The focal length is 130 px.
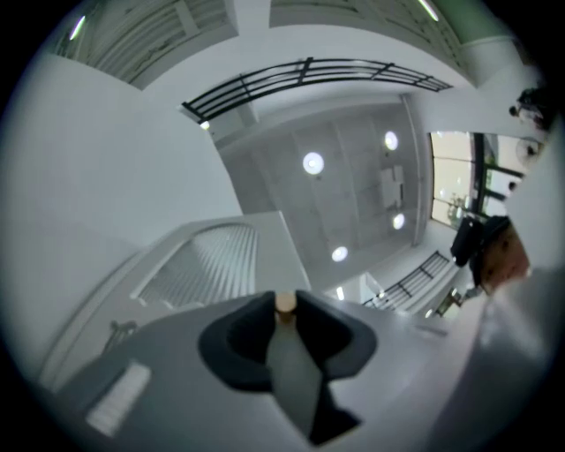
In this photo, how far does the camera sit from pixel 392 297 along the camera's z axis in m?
4.158

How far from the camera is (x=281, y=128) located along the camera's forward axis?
120.35 inches

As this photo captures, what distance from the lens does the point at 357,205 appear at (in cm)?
446.2

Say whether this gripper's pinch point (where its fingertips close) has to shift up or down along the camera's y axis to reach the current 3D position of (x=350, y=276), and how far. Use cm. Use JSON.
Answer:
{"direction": "down", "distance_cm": 233.8}

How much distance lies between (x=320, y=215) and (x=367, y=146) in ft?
9.349

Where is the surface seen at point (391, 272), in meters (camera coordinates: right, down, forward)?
(4.825, 2.068, 4.847)

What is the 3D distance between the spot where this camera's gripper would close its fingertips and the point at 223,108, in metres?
2.439

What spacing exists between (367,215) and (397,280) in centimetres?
319.8

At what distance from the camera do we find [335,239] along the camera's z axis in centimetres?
497.6

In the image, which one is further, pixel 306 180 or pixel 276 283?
pixel 306 180

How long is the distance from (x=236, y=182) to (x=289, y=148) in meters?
1.869

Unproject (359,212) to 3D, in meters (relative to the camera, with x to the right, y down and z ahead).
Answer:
(2.837, -0.532, 4.584)

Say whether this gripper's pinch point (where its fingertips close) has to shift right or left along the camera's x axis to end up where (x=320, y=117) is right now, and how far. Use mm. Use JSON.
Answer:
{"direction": "right", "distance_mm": 976}

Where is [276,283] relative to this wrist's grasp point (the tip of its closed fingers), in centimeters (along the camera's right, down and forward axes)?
(-1.6, 1.0, 2.9)

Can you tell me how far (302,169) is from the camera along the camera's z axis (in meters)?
3.843

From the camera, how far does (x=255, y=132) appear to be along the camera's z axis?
2864 mm

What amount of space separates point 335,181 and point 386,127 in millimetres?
2742

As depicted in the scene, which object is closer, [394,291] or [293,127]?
[293,127]

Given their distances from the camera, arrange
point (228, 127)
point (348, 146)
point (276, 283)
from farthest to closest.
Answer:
point (348, 146)
point (228, 127)
point (276, 283)

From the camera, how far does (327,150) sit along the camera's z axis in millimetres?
3580

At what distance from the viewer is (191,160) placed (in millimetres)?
958

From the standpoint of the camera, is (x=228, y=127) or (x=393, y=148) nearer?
(x=228, y=127)

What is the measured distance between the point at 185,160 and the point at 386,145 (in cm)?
555.8

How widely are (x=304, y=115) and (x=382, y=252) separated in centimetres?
638.3

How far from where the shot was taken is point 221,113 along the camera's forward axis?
154.2 cm

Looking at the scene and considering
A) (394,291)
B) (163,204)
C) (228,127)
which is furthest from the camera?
(394,291)

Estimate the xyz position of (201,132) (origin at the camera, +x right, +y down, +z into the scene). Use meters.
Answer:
(-1.117, -1.273, 1.412)
